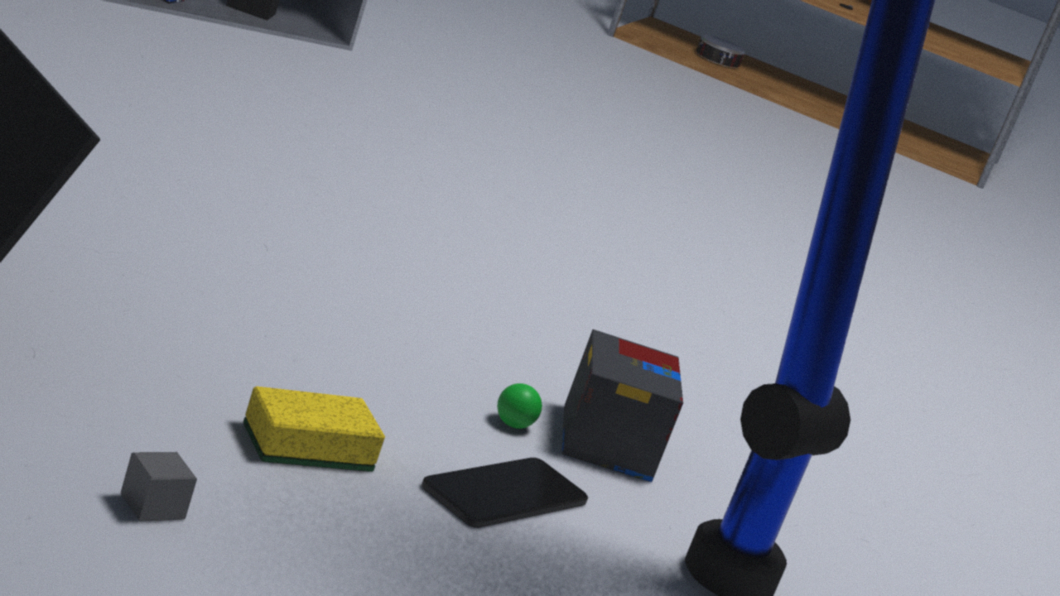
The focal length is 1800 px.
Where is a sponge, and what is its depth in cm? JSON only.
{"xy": [313, 430], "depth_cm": 138.7}
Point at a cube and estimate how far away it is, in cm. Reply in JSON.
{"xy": [158, 486], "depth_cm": 124.2}
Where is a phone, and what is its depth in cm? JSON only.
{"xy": [503, 492], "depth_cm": 145.0}
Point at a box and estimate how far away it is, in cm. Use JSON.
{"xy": [622, 406], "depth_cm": 155.2}
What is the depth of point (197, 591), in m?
1.193
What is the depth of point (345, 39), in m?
2.585
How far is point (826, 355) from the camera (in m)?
1.371
